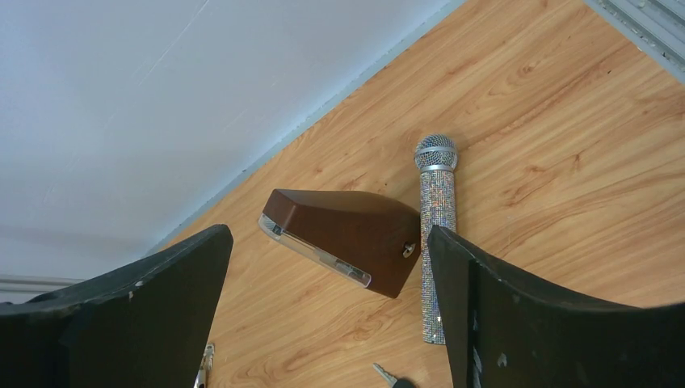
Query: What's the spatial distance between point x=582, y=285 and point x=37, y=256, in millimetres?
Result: 977 millimetres
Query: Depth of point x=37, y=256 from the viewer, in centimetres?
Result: 74.3 centimetres
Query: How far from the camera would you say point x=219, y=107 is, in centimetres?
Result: 55.4 centimetres
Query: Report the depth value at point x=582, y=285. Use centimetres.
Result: 31.9 centimetres
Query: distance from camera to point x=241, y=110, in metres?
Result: 0.573 metres
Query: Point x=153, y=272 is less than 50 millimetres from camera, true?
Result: nope
